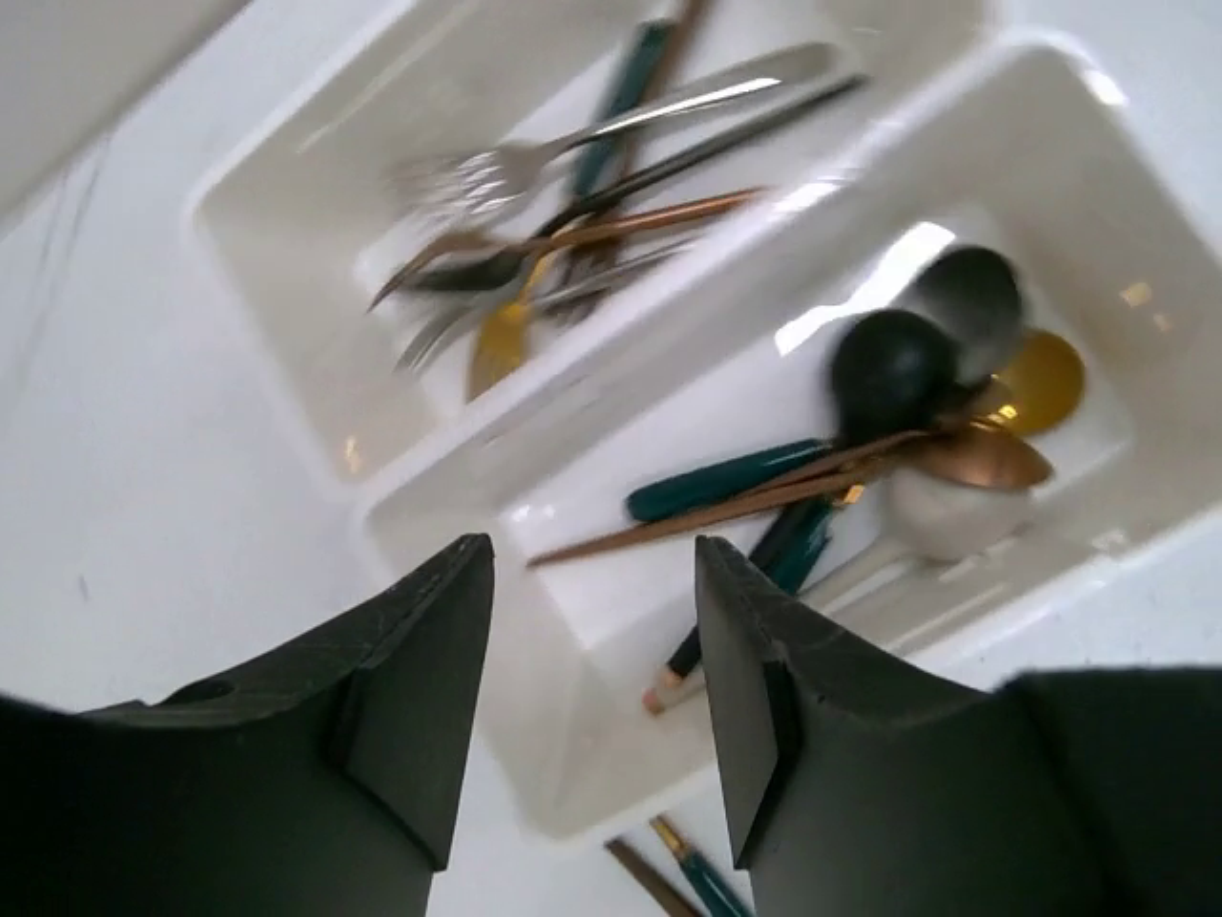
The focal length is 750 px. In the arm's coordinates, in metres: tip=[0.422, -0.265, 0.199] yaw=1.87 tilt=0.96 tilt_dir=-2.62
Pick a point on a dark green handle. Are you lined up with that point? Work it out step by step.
Dark green handle: at (718, 482)
Going straight down, the gripper lands at: (725, 522)
Error right in the image ≈ 0.001 m
Error up in the image ≈ 0.016 m
Image right, in the arm's axes = (cos(yaw), sin(yaw)) = (cos(1.87), sin(1.87)) = (-0.295, 0.956)
Image up, in the arm's axes = (-sin(yaw), cos(yaw)) = (-0.956, -0.295)
Move = error right × image right + error up × image up = 0.001 × (-0.295, 0.956) + 0.016 × (-0.956, -0.295) = (-0.016, -0.004) m
Target = tip + move = (0.422, -0.265) + (-0.016, -0.004) = (0.406, -0.269) m
Distance to move = √((-0.016)² + (-0.004)²) = 0.016 m
Lined up (within 0.02 m)? 0.016 < 0.02, so yes
